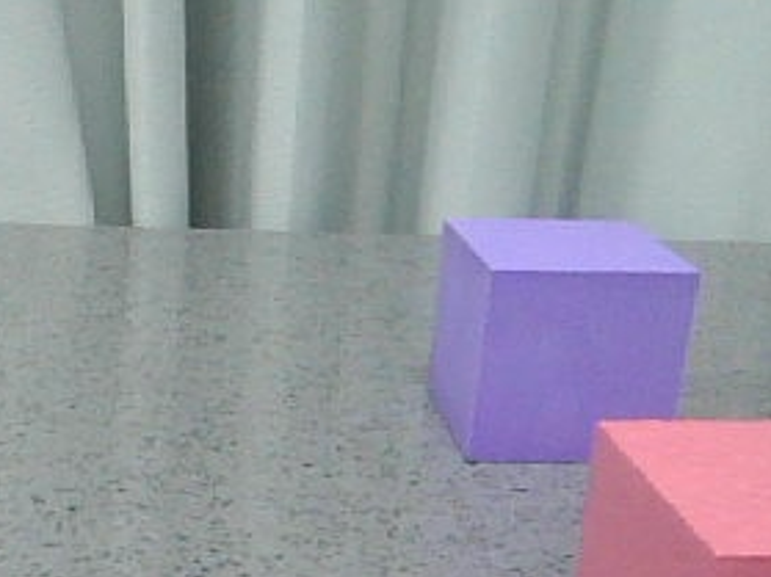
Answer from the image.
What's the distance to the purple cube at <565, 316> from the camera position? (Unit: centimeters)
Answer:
About 38.6 cm
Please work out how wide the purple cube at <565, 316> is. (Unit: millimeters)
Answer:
About 78 mm
